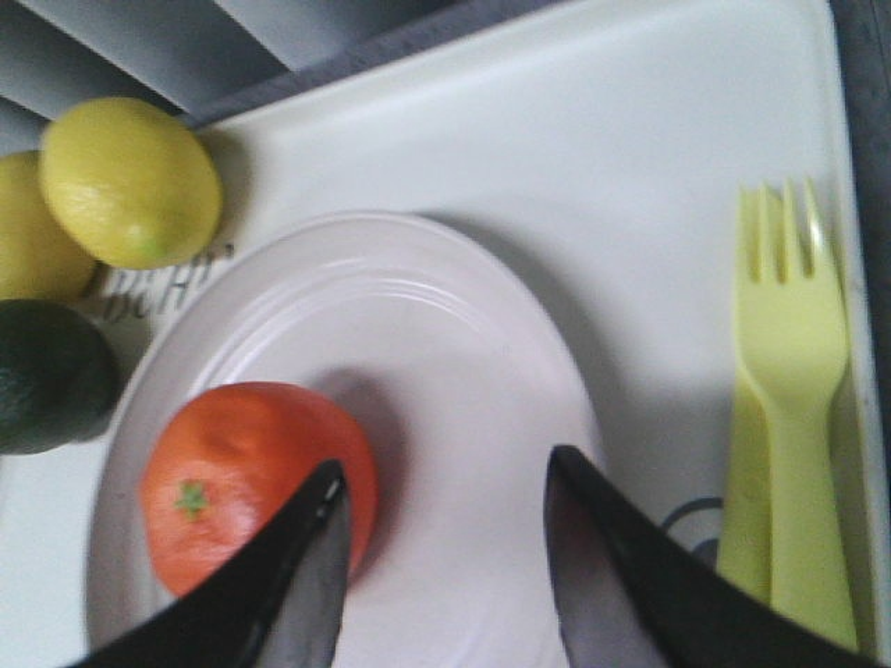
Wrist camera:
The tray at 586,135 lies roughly 5.9 in from the fingertips.
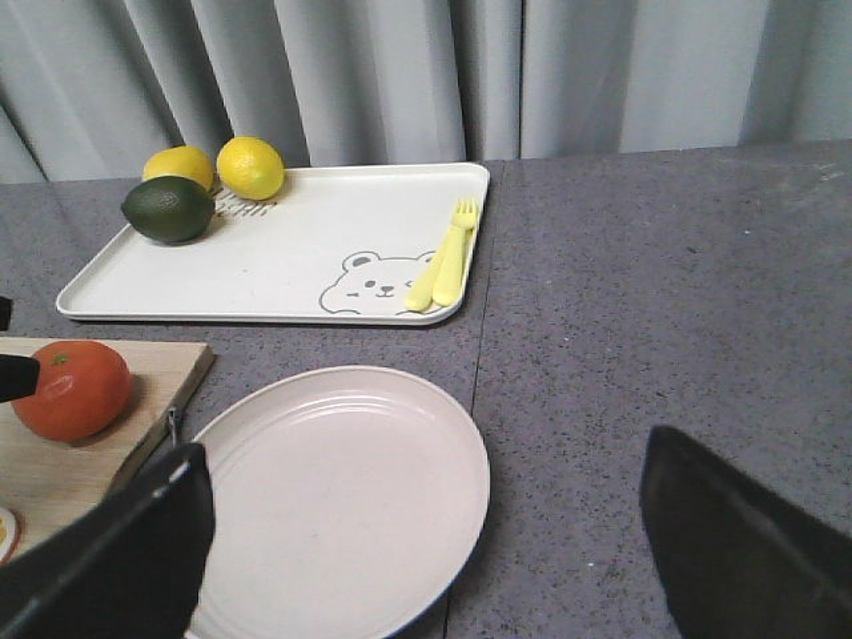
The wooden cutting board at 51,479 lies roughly 15.9 in from the fingertips.
